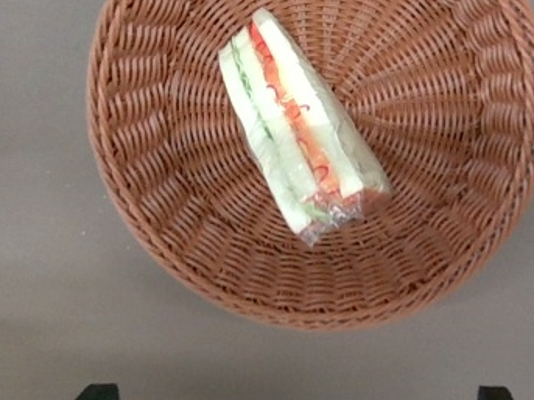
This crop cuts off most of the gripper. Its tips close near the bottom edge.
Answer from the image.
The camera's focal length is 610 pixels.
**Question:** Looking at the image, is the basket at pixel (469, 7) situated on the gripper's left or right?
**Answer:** right

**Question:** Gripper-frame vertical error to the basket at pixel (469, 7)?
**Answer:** 13.6 cm up

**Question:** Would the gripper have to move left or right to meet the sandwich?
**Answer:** left

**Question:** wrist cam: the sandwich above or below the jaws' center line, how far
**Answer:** 6.5 cm up

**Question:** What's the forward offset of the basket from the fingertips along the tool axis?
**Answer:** 24.0 cm

